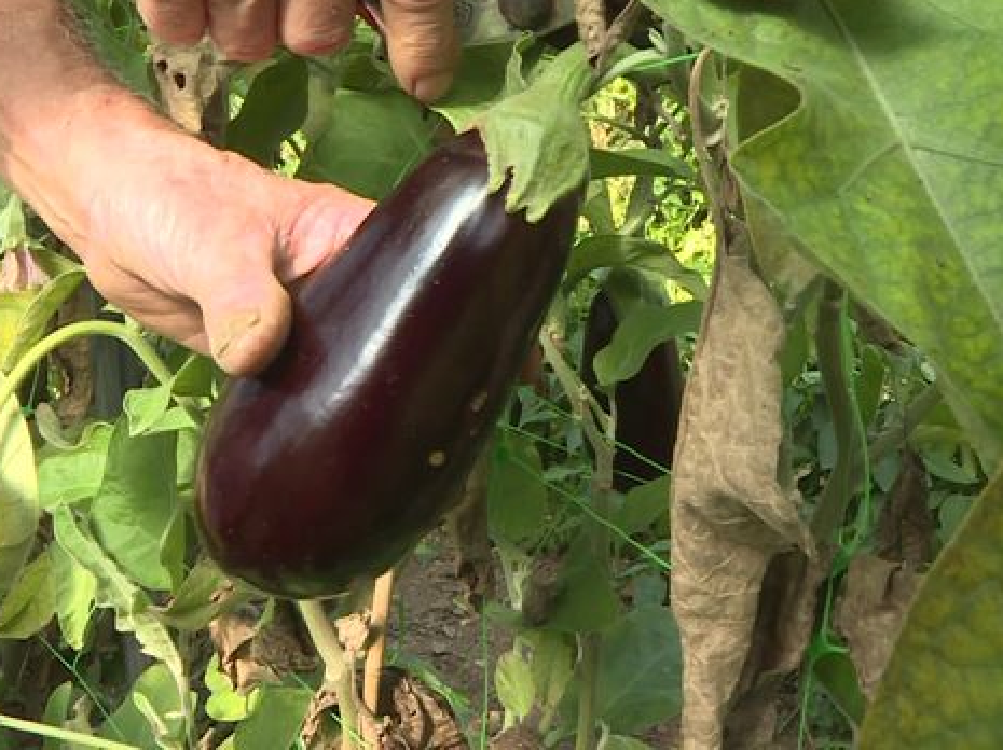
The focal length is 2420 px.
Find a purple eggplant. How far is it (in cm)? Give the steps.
Location: (382, 382)
Edge pixels: (249, 580), (503, 188)
Apparent size = √((503 - 249)² + (580 - 188)²) = 467 px
Physical size ≈ 18.0 cm
Depth = focal length · physical size / apparent size = 2420 · 18.0 / 467 = 93.3 cm
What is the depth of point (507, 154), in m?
0.893
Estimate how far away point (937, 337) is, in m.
0.718
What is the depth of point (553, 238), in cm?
91.9
